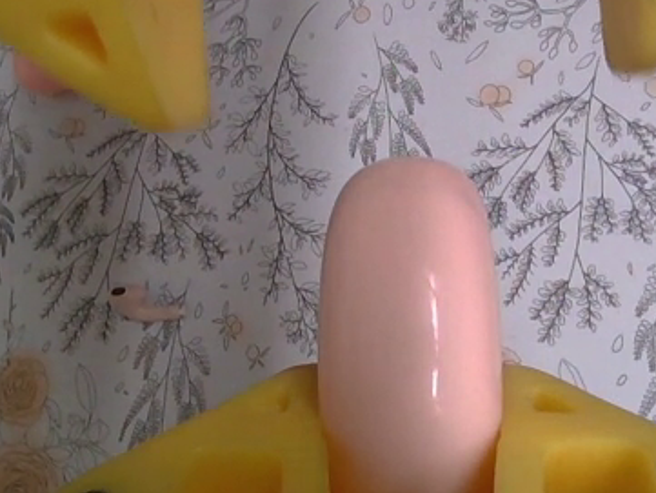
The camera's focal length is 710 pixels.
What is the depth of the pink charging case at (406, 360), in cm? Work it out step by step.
Actual size ≈ 1.9 cm
Opposite edges: (318, 360), (502, 360)
Size in the image = 502 − 318 = 184 px
Distance = focal length × actual size / size in the image = 710 × 1.9 / 184 = 7.3 cm
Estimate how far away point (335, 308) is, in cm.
7.5
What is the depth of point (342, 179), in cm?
30.8
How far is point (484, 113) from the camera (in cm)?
30.7
